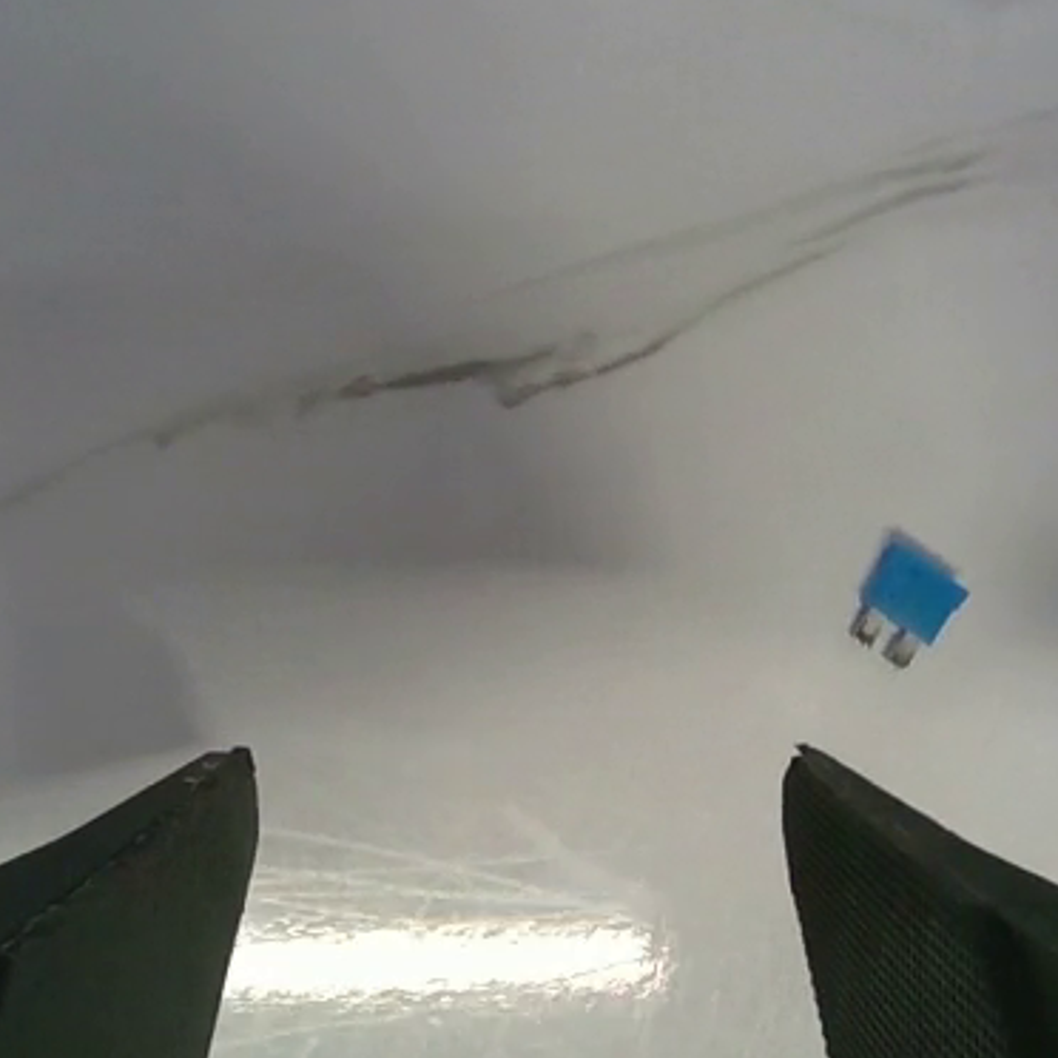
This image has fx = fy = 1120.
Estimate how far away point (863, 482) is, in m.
0.193
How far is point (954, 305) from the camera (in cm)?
19.2
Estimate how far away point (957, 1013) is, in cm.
8.9
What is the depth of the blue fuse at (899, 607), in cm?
20.2
